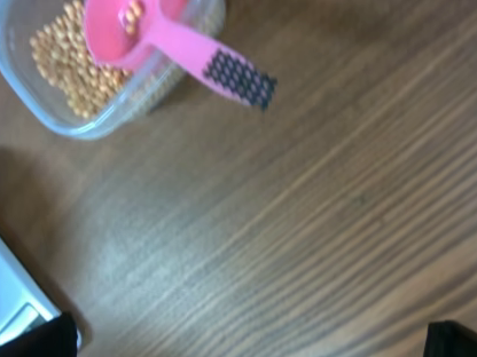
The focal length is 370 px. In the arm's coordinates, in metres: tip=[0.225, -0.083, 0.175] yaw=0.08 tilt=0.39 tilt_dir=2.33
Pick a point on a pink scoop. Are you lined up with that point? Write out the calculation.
Pink scoop: at (210, 62)
Spot straight below the gripper: (320, 216)
Gap right in the picture ≈ -0.052 m
Gap up in the picture ≈ 0.093 m
Picture right, in the arm's axes = (cos(yaw), sin(yaw)) = (cos(0.08), sin(0.08)) = (0.997, 0.080)
Picture up, in the arm's axes = (-sin(yaw), cos(yaw)) = (-0.080, 0.997)
Move = gap right × picture right + gap up × picture up = -0.052 × (0.997, 0.080) + 0.093 × (-0.080, 0.997) = (-0.059, 0.089) m
Target = tip + move = (0.225, -0.083) + (-0.059, 0.089) = (0.166, 0.006) m
Length of the move = √((-0.059)² + 0.089²) = 0.107 m
Lined up (within 0.02 m)? 0.107 ≥ 0.02, so no
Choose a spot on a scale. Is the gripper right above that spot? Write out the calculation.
Scale: at (12, 308)
Spot straight below the gripper: (320, 216)
Gap right in the picture ≈ -0.279 m
Gap up in the picture ≈ -0.098 m
Picture right, in the arm's axes = (cos(yaw), sin(yaw)) = (cos(0.08), sin(0.08)) = (0.997, 0.080)
Picture up, in the arm's axes = (-sin(yaw), cos(yaw)) = (-0.080, 0.997)
Move = gap right × picture right + gap up × picture up = -0.279 × (0.997, 0.080) + (-0.098) × (-0.080, 0.997) = (-0.270, -0.120) m
Target = tip + move = (0.225, -0.083) + (-0.270, -0.120) = (-0.045, -0.203) m
Length of the move = √((-0.270)² + (-0.120)²) = 0.295 m
Lined up (within 0.02 m)? 0.295 ≥ 0.02, so no
